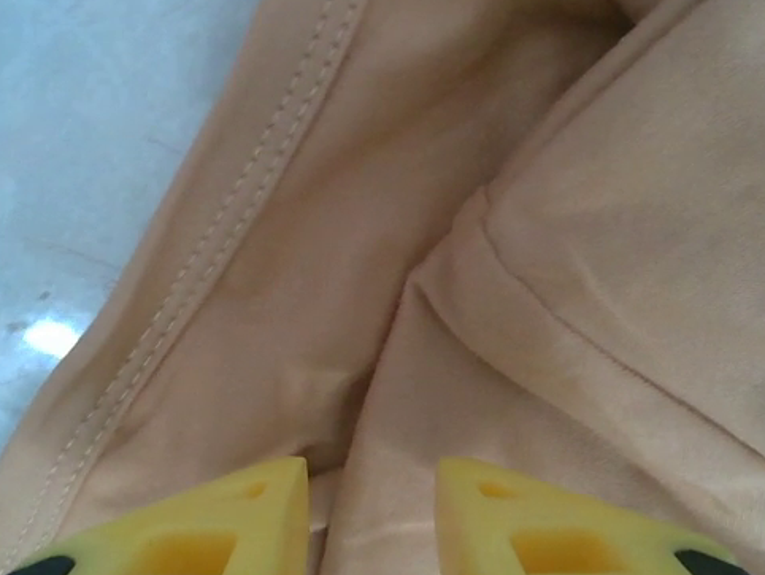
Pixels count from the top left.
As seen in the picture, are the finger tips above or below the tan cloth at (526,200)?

below

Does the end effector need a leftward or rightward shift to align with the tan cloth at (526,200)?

right

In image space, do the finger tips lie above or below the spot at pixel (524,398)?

below

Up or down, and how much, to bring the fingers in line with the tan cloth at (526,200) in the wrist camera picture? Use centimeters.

up by 4.1 cm

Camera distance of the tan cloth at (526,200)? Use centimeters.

8.7 cm

